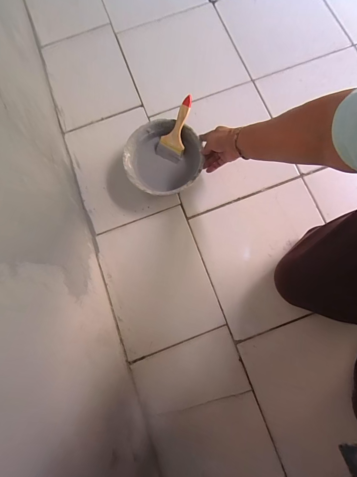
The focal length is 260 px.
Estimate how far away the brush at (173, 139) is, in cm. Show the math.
Opposite edges: (191, 96), (162, 158)
Real size across the line of sight ≈ 17.2 cm
Size in the image = √((191 − 162)² + (158 − 96)²) = 68 px
Distance from the camera = focal length × real size / size in the image = 260 × 17.2 / 68 = 65.8 cm
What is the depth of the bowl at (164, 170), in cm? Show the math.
Opposite edges: (122, 157), (203, 157)
Real size across the line of sight ≈ 20.5 cm
Size in the image = 203 − 122 = 81 px
Distance from the camera = focal length × real size / size in the image = 260 × 20.5 / 81 = 65.8 cm
